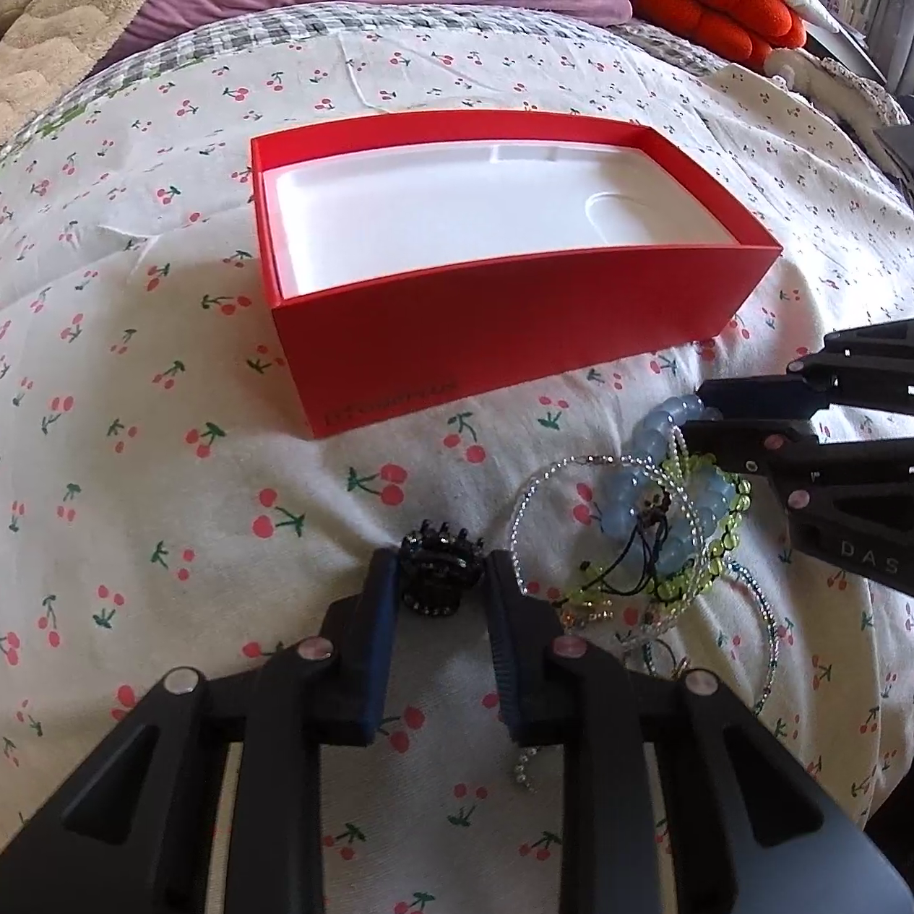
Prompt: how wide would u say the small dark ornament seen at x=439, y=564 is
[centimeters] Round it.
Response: Probably around 2 centimeters.

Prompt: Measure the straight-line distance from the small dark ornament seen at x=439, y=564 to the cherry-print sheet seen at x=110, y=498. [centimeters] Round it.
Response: Looks like 10 centimeters.

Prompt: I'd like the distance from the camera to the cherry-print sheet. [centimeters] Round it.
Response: Approximately 11 centimeters.

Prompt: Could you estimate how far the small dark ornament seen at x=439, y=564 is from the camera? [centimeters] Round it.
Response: The depth is 11 centimeters.

